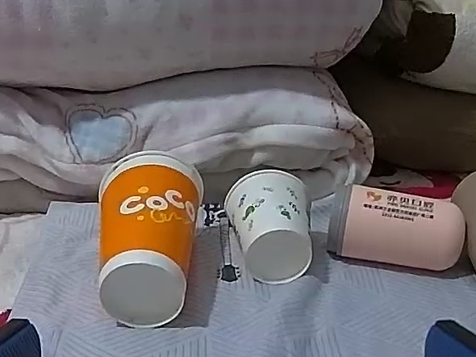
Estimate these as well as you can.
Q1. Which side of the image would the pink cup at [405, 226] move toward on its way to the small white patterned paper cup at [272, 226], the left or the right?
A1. left

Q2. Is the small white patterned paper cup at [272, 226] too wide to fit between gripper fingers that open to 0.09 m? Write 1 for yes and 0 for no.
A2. 0

